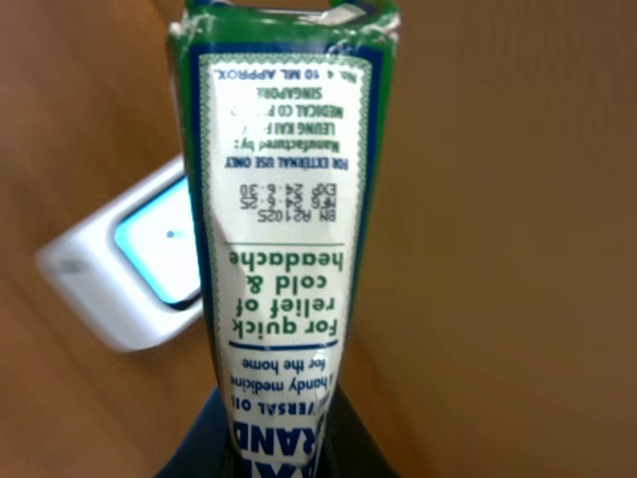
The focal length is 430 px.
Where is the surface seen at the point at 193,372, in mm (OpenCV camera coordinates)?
(-101, 107, 338)

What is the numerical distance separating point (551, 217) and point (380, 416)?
295 millimetres

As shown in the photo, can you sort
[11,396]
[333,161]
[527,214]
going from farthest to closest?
1. [527,214]
2. [11,396]
3. [333,161]

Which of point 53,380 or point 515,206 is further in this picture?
point 515,206

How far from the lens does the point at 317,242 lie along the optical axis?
6.1 centimetres

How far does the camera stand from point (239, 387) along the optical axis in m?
0.064

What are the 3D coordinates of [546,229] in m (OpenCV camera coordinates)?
(0.154, -0.007, 0.306)

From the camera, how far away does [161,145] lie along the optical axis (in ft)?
1.159

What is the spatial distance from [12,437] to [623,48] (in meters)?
0.406

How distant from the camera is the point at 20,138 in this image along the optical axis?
0.907 ft

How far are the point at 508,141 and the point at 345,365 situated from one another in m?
0.278

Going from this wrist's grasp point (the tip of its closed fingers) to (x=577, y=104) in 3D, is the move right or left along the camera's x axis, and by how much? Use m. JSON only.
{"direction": "right", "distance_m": 0.155}

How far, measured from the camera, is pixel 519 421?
42.0 cm

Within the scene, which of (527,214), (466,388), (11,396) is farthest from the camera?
(466,388)

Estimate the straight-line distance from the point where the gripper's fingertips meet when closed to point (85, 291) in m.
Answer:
0.227

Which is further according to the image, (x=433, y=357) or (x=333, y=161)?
(x=433, y=357)

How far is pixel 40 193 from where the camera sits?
280 mm

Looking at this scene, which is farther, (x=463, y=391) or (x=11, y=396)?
(x=463, y=391)

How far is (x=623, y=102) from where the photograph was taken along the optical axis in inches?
9.61

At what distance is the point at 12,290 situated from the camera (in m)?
0.259

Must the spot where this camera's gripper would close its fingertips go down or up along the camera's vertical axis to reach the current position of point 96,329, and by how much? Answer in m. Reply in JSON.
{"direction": "down", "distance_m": 0.030}

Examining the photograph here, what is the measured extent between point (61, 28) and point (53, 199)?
0.136m

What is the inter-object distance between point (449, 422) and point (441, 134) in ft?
1.063

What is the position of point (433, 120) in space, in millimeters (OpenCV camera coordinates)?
(79, -82, 306)

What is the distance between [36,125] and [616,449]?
52.0 cm

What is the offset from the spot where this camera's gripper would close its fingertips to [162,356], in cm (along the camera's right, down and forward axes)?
(-11.2, 5.6, 22.8)

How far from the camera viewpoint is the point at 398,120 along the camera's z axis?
0.320 m
